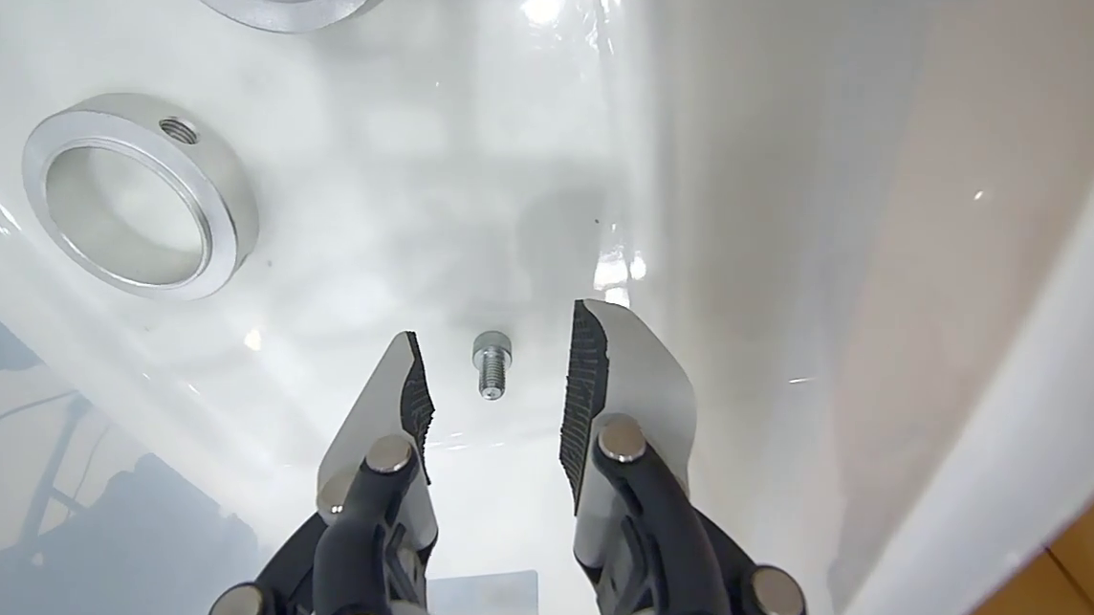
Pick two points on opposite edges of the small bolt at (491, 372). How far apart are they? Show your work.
True span ≈ 2.2 cm
Opposite edges: (491, 331), (491, 400)
Apparent span = 400 - 331 = 69 px
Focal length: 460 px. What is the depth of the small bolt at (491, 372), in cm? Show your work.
Distance from the camera = focal length · true span / apparent span = 460 · 2.2 / 69 = 14.7 cm
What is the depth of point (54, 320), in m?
0.145
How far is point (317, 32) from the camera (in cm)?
9.5
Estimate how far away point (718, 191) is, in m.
0.116
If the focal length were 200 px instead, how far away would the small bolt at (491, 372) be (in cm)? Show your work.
Distance from the camera = focal length · true span / apparent span = 200 · 2.2 / 69 = 6.4 cm
